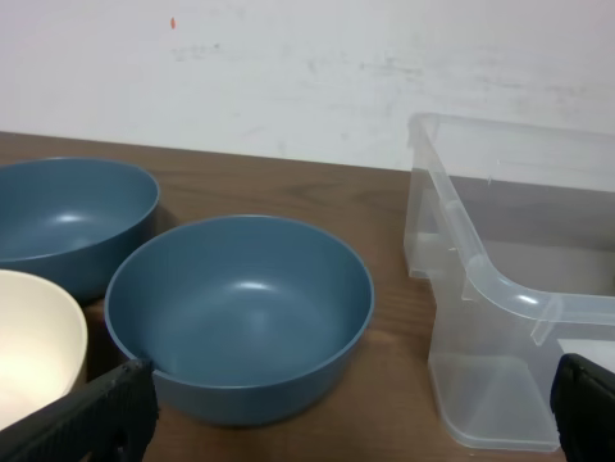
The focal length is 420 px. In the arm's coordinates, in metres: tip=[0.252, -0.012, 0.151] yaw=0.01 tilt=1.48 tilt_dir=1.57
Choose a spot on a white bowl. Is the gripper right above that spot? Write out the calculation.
White bowl: pixel (8, 318)
Going straight down, the gripper lands: below the image
Offset right in the image ≈ -0.195 m
Offset up in the image ≈ 0.125 m
Image right, in the arm's axes = (cos(yaw), sin(yaw)) = (cos(0.01), sin(0.01)) = (1.000, 0.010)
Image up, in the arm's axes = (-sin(yaw), cos(yaw)) = (-0.010, 1.000)
Move = offset right × image right + offset up × image up = -0.195 × (1.000, 0.010) + 0.125 × (-0.010, 1.000) = (-0.196, 0.123) m
Target = tip + move = (0.252, -0.012) + (-0.196, 0.123) = (0.056, 0.111) m
Length of the move = √((-0.196)² + 0.123²) = 0.231 m
Lined up (within 0.02 m)? 0.231 ≥ 0.02, so no
